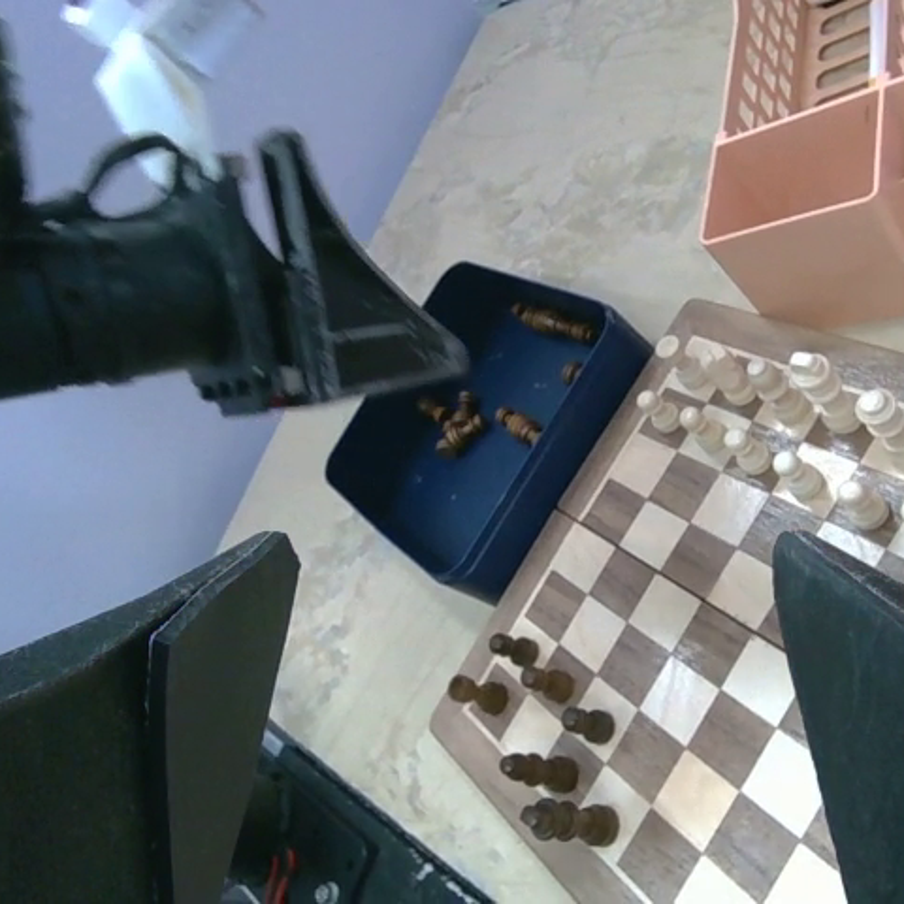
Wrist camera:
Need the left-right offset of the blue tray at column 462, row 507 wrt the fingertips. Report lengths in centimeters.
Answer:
5.1 cm left
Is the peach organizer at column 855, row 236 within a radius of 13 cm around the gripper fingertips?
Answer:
no
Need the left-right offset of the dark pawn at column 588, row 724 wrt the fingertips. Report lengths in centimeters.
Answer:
2.4 cm right
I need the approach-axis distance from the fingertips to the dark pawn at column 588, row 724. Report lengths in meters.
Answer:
0.060 m
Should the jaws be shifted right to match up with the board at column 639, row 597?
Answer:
yes
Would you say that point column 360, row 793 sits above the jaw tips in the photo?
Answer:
no
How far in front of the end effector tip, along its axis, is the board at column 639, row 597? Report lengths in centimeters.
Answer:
12.0 cm
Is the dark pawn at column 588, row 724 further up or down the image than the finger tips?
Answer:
down
